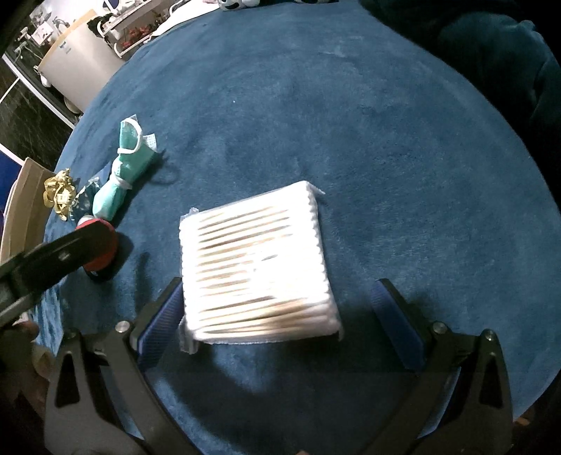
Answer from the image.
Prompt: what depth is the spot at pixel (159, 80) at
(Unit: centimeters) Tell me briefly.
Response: 22.2 cm, roughly.

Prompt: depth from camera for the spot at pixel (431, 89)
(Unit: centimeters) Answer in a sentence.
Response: It's roughly 13.7 cm from the lens.

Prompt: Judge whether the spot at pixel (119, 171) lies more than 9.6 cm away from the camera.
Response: Yes

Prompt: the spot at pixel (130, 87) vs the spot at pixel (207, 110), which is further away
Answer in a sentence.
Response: It would be the spot at pixel (130, 87).

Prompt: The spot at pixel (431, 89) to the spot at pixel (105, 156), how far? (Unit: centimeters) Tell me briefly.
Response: About 35.2 cm.

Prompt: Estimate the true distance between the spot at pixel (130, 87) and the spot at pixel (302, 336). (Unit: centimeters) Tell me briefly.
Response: About 41.5 cm, straight-line.

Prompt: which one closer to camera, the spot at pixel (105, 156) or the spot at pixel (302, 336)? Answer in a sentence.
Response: Pretty sure it's the spot at pixel (302, 336).

